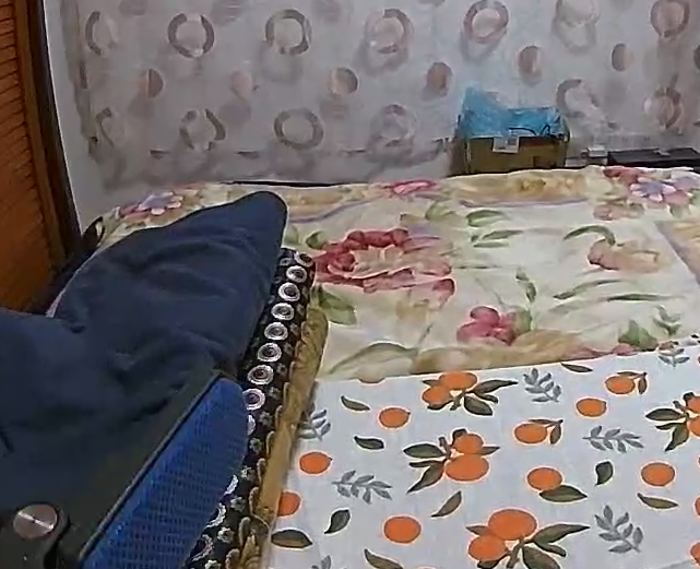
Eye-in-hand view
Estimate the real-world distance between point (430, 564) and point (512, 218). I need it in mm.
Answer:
1005 mm.
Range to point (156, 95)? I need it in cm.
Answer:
199.8 cm.
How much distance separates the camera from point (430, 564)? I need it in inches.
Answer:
12.6 in.
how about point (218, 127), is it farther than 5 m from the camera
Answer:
No.
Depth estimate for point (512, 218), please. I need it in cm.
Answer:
125.0 cm.
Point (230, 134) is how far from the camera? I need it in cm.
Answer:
204.9 cm.
